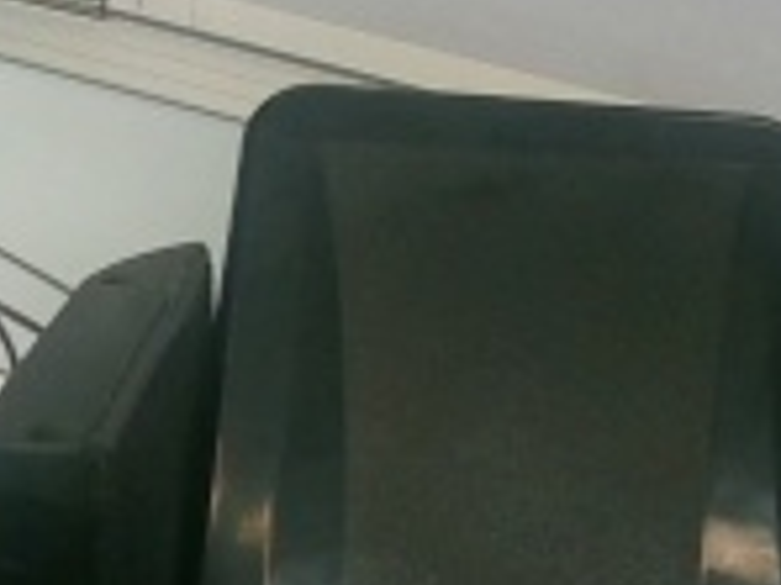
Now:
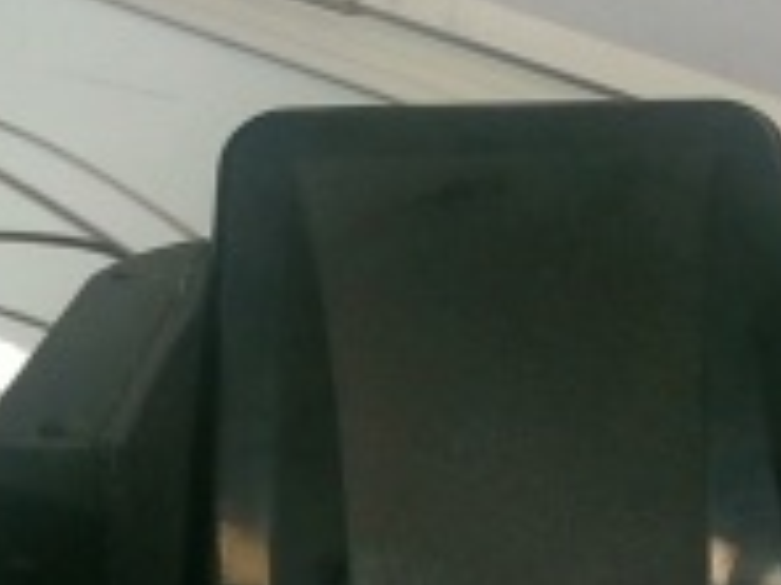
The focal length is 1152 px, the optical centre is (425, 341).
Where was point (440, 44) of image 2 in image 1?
[191, 42]
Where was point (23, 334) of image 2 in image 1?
out of view
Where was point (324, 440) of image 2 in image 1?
moved
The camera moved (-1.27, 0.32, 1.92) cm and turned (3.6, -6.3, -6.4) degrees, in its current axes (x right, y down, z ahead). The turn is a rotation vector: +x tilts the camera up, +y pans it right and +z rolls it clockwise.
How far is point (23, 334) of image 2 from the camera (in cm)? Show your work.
Same point in image 1: out of view, so can't triangulate
Depth ≈ 12.8 cm
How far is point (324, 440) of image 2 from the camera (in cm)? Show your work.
Same point in image 1: it moved, so can't triangulate
Depth ≈ 8.4 cm
